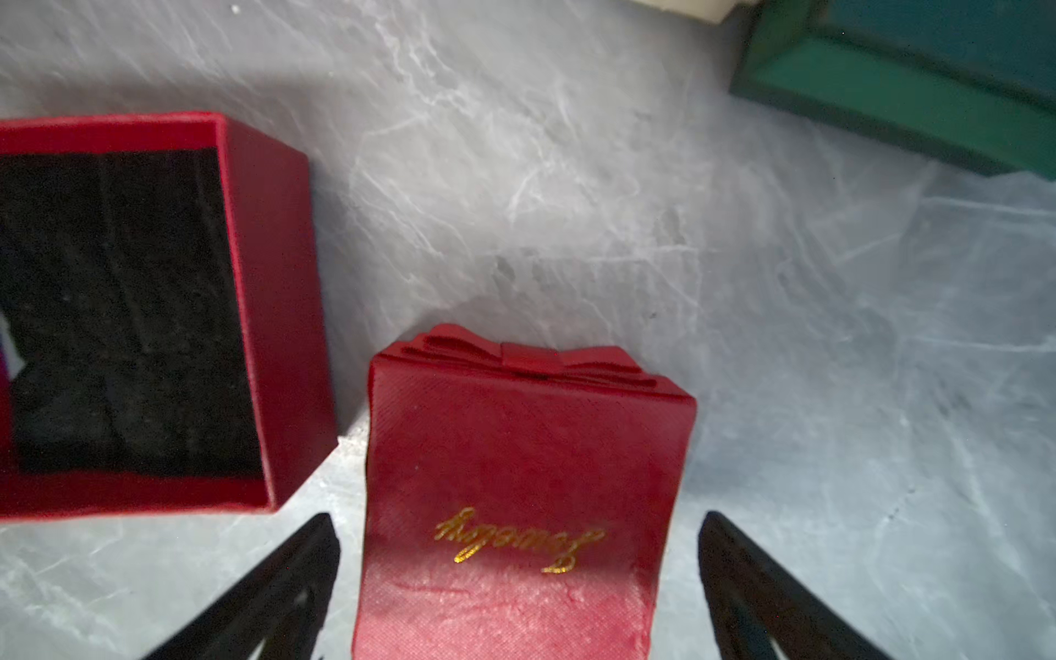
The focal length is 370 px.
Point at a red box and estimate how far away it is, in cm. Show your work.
Pixel: (526, 452)
Endpoints: (367, 490), (672, 508)
Apparent size = √((672 - 367)² + (508 - 490)²) = 306 px
Real size ≈ 8.0 cm
Distance = focal length · real size / apparent size = 370 · 8.0 / 306 = 9.7 cm
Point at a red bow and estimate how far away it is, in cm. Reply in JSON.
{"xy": [603, 365], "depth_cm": 9.8}
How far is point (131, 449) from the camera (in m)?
0.100
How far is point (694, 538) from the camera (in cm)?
12.3
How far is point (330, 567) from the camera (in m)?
0.094
